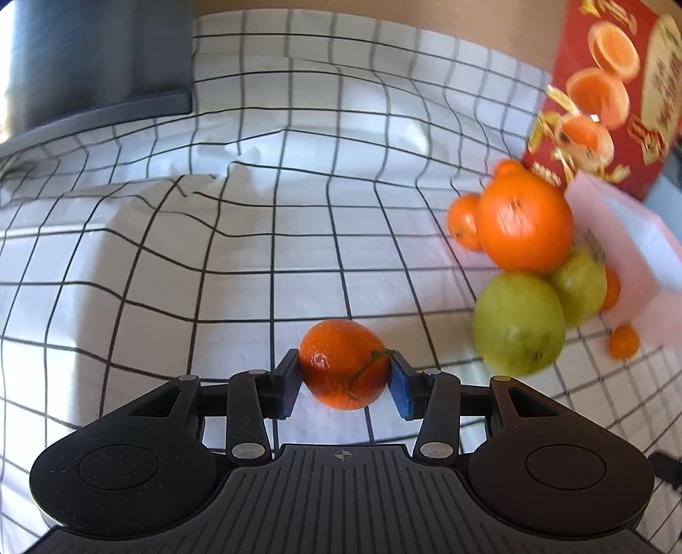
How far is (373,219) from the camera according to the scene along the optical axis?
0.273m

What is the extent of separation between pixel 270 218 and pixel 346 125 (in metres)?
0.124

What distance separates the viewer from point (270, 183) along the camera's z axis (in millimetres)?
272

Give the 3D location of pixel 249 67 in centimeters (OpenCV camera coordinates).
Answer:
(-8.9, -20.7, 24.9)

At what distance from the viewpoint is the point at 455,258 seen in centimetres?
25.2

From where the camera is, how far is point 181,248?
0.202 m

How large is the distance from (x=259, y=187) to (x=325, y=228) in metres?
0.074

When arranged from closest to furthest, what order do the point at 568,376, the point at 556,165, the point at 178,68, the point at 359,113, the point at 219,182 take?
the point at 178,68
the point at 568,376
the point at 219,182
the point at 359,113
the point at 556,165

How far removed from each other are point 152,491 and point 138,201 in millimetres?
206

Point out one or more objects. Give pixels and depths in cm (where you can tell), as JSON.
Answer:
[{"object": "small tangerine", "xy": [343, 362], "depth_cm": 12.4}, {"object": "dark monitor", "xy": [85, 64]}]

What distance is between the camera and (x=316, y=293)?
0.692ft

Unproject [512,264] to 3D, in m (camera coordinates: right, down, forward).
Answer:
(0.105, -0.011, 0.175)

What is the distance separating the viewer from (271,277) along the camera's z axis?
0.215 m

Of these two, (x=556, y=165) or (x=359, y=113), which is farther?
(x=556, y=165)

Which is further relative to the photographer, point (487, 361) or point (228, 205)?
point (228, 205)

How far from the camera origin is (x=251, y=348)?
17.7 cm

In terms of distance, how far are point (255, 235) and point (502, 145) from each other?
33.5 centimetres

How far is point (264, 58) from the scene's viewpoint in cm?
24.8
